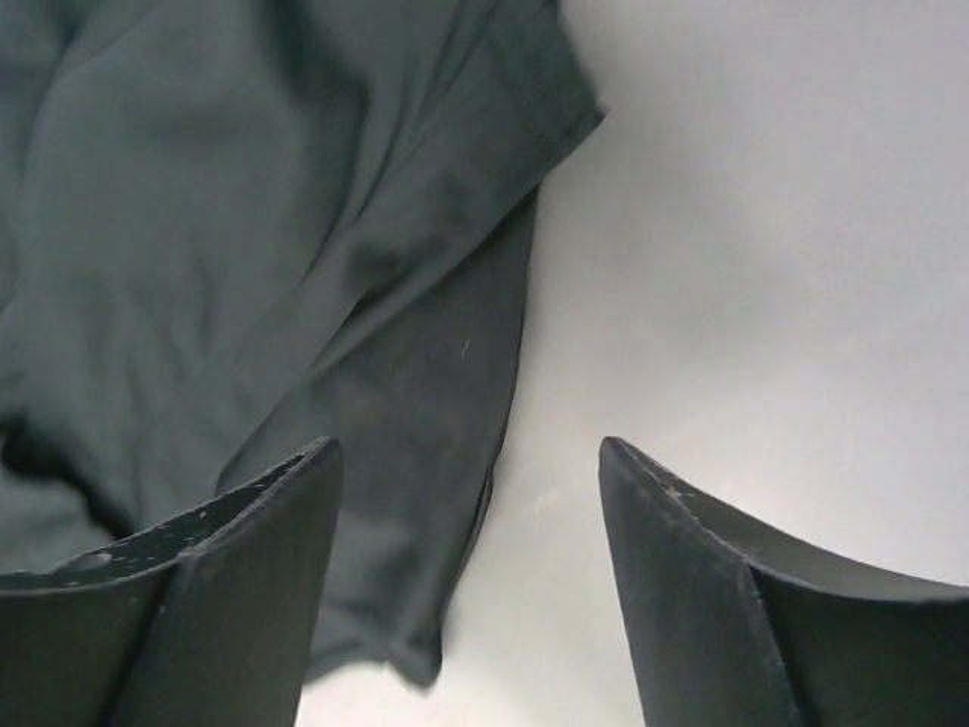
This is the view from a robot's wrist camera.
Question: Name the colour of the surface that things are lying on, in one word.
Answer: White

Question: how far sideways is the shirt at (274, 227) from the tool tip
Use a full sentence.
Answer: I need to move sideways to line up with the shirt at (274, 227), and the move is 0.063 meters left.

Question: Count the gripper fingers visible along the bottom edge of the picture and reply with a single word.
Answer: Two

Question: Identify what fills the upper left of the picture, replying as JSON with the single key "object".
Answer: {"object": "dark grey fabric"}

